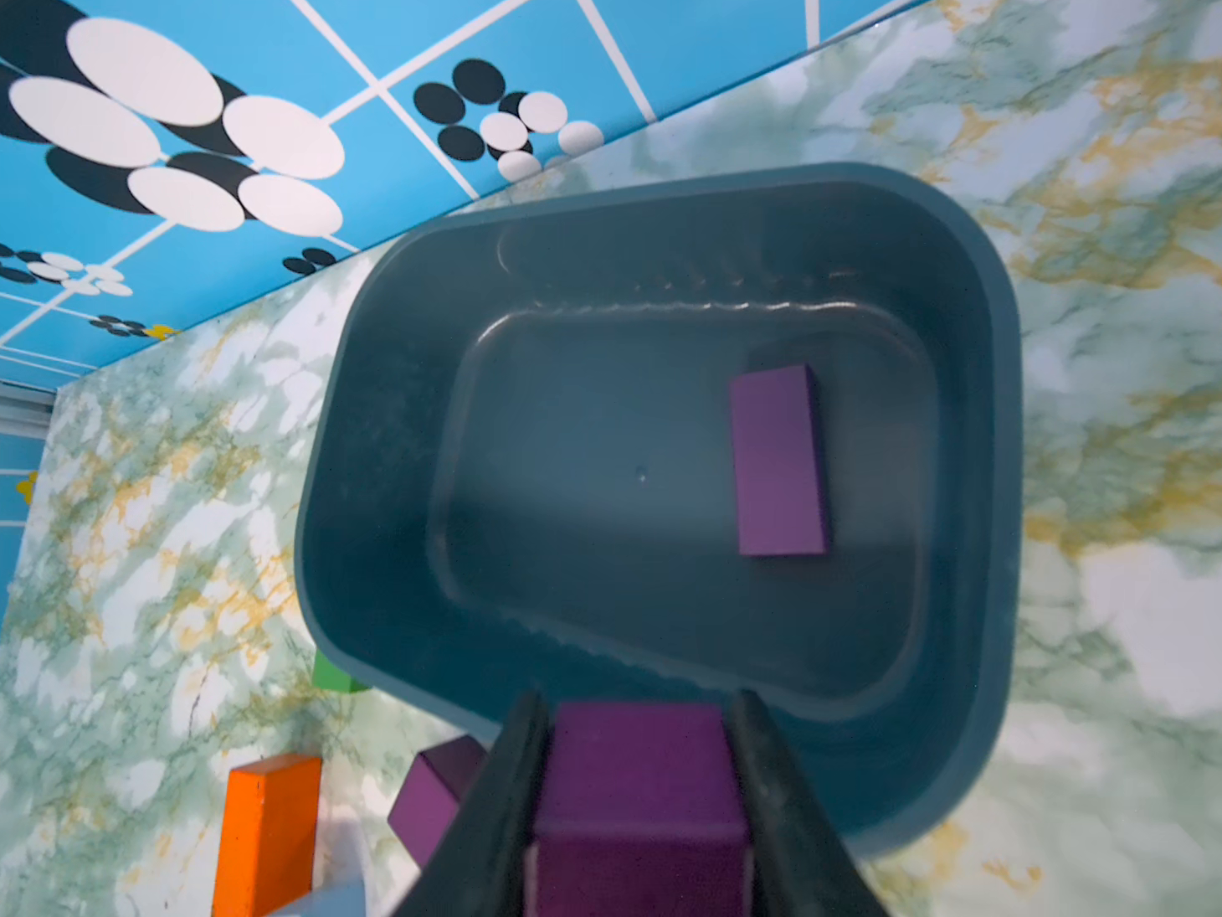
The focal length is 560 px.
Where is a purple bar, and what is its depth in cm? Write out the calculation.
Location: (775, 468)
Opposite edges: (734, 464), (817, 458)
Apparent size = √((817 - 734)² + (464 - 458)²) = 83 px
True size ≈ 2.7 cm
Distance = focal length · true size / apparent size = 560 · 2.7 / 83 = 18.2 cm
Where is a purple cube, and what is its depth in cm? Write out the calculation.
Location: (641, 831)
Opposite edges: (536, 810), (743, 810)
Apparent size = 743 - 536 = 207 px
True size ≈ 2.6 cm
Distance = focal length · true size / apparent size = 560 · 2.6 / 207 = 7.0 cm
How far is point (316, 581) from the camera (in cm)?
21.8
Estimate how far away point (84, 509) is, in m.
0.45
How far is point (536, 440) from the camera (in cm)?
25.6
